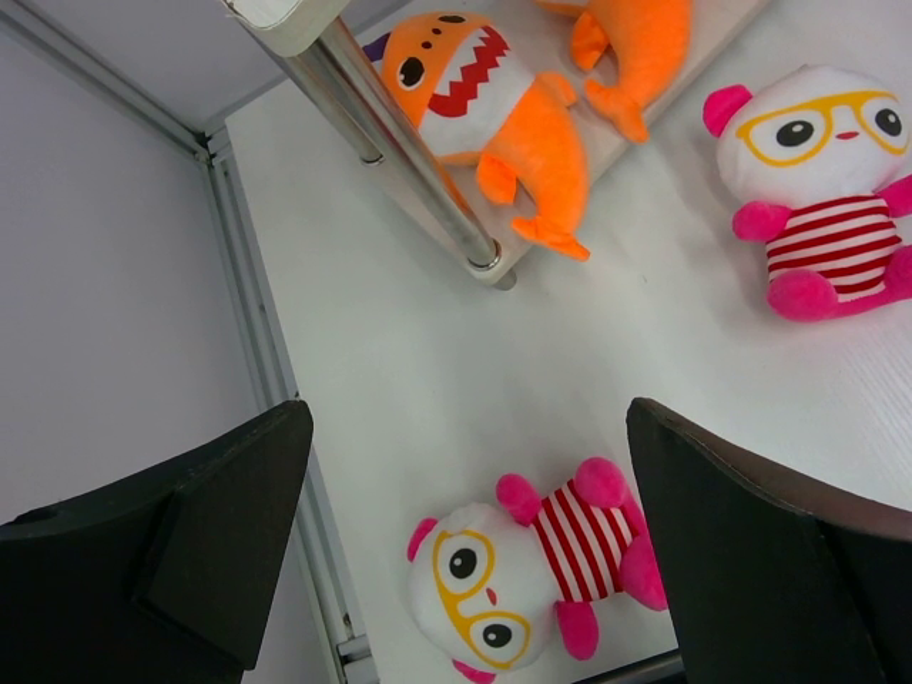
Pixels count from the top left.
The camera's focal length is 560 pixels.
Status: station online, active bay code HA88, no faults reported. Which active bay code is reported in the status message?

The active bay code is HA88.

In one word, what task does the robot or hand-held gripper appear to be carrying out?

Picking

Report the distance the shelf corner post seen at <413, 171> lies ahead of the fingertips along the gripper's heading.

200 millimeters

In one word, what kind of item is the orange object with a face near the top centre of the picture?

Toy

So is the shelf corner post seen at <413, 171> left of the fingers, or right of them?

Left

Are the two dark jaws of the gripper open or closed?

Open, with jaws apart

